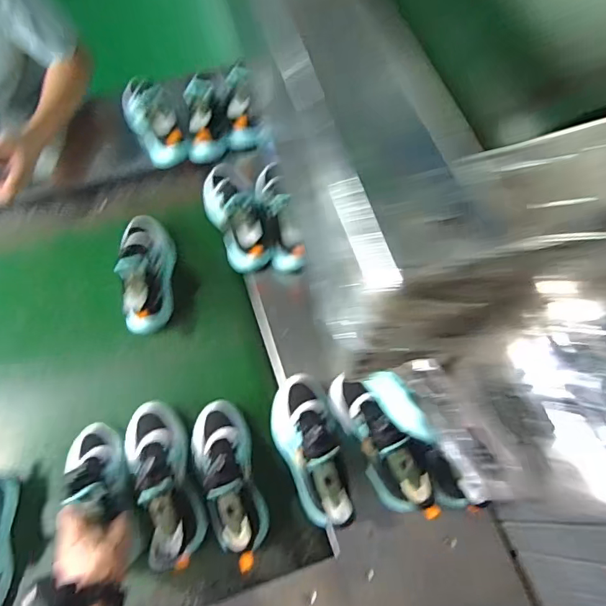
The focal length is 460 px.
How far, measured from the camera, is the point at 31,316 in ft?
2.778

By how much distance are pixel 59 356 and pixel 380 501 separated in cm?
60.2

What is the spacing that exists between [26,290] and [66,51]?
467 millimetres

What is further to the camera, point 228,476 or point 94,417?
point 94,417

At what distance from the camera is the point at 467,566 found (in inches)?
26.29

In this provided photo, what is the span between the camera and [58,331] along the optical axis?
840 millimetres

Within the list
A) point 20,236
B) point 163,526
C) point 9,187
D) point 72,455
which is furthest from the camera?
point 20,236

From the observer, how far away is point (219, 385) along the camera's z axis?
79.5 cm

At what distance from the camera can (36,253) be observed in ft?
2.942

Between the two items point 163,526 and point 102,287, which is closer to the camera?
point 163,526

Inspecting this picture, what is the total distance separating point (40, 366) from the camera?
81.4cm

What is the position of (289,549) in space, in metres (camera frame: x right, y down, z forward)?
(-0.021, 0.371, 0.692)

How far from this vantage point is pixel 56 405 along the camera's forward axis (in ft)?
2.583

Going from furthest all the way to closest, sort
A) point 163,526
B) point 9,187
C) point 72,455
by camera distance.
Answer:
1. point 9,187
2. point 72,455
3. point 163,526

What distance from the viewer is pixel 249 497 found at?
66.4 cm

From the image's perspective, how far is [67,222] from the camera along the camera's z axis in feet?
3.005

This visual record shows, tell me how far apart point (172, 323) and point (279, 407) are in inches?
10.20

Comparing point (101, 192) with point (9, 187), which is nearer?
point (9, 187)

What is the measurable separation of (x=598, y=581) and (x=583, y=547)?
33 mm

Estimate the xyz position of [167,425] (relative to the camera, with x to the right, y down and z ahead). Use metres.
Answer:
(-0.209, 0.189, 0.711)

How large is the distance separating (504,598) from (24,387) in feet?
2.723

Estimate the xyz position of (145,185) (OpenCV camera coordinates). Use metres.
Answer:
(-0.346, -0.259, 1.010)

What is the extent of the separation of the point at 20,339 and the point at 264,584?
58.9 centimetres
